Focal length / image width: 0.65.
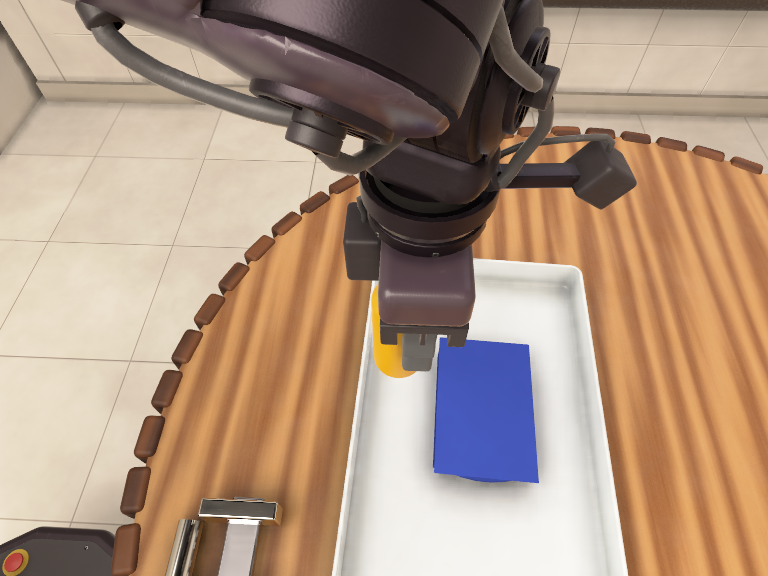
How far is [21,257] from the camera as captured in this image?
1760mm

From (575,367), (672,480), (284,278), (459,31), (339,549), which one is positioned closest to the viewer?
(459,31)

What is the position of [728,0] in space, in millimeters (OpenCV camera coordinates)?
(1147, -958, 1685)

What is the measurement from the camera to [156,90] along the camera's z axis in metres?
2.19

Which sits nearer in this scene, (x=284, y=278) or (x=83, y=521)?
(x=284, y=278)

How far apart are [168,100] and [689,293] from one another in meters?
2.20

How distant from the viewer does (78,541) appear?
1015 mm

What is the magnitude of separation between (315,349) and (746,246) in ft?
2.32

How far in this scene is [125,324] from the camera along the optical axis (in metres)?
1.60

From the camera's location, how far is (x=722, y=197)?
2.883 ft

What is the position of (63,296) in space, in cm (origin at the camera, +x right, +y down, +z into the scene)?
(-105.5, 2.8, 166.5)

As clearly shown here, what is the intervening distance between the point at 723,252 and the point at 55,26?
239.6 centimetres

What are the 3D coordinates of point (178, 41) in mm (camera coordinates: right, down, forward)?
(-54, -65, 132)

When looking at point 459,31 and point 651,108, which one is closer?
point 459,31

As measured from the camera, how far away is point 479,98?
173 millimetres

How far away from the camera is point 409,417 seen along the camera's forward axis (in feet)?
2.15

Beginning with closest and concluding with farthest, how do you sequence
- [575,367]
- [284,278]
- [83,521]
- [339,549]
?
1. [339,549]
2. [575,367]
3. [284,278]
4. [83,521]

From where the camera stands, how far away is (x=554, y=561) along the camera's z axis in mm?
561

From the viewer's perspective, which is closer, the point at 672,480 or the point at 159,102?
the point at 672,480

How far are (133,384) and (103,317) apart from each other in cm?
28.1

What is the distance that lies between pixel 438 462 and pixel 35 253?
1.77m

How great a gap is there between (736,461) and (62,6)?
97.41 inches

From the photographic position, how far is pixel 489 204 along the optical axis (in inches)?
9.23
